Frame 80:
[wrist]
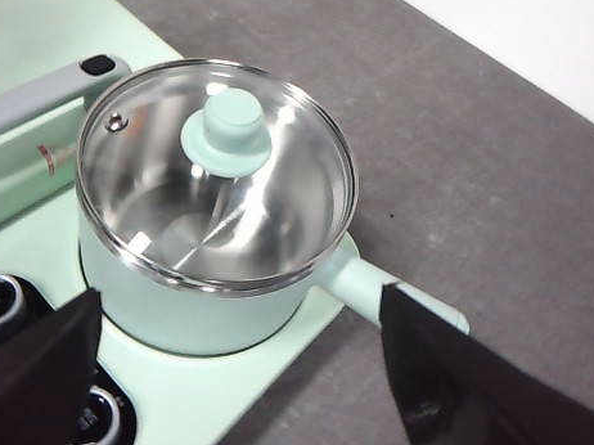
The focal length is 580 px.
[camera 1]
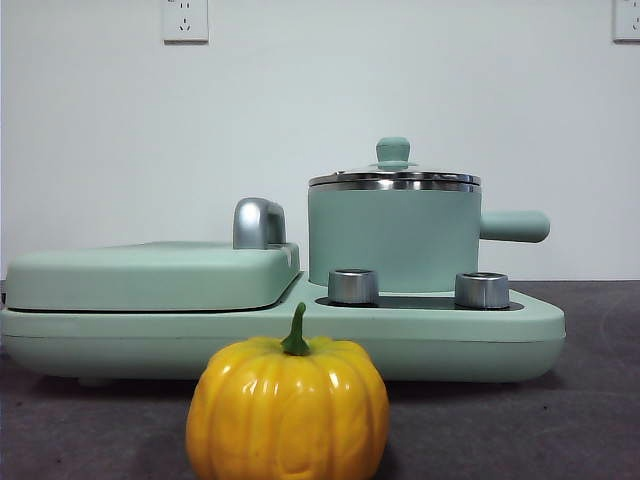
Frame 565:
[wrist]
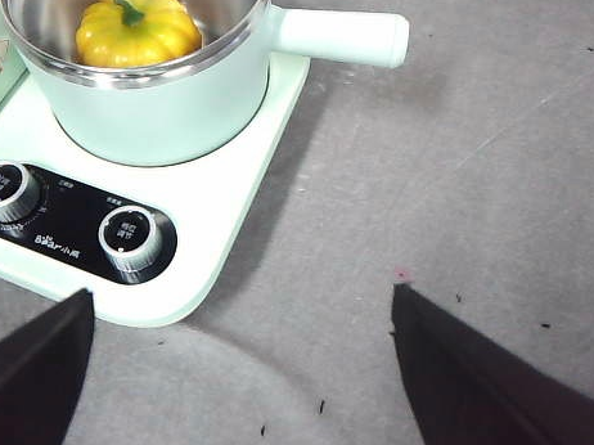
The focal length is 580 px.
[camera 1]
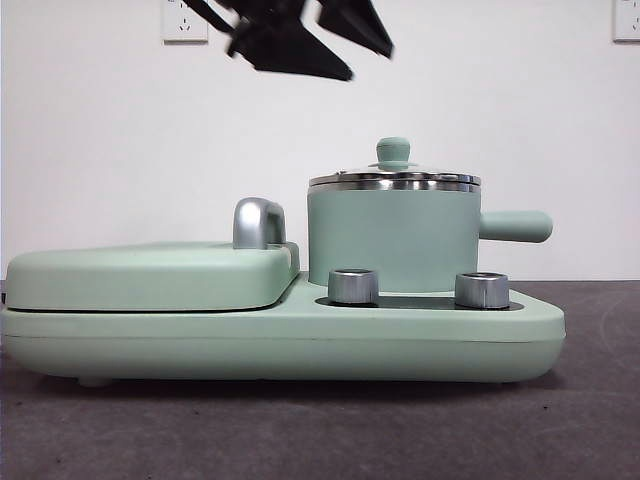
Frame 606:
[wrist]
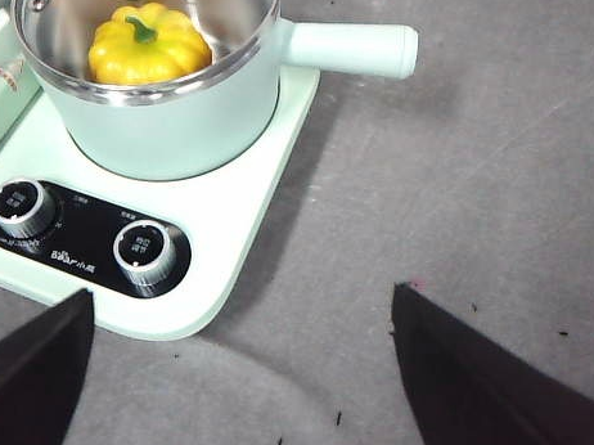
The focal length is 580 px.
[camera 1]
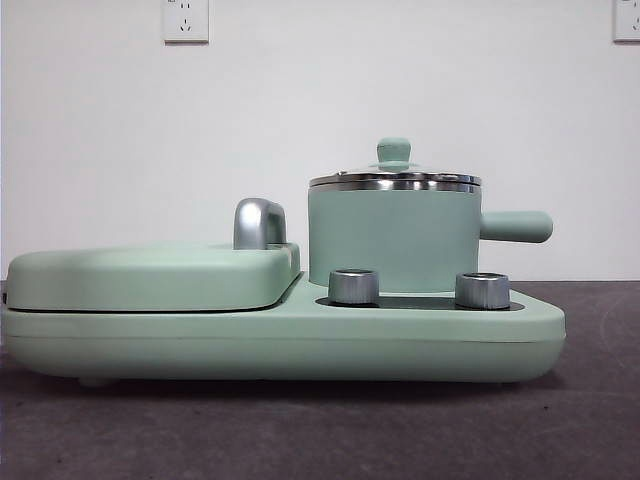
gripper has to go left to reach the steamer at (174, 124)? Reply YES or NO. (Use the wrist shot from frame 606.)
YES
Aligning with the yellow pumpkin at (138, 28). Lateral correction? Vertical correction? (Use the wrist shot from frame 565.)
The planar move that aligns the end effector with the yellow pumpkin at (138, 28) is 6 cm to the left and 2 cm up.
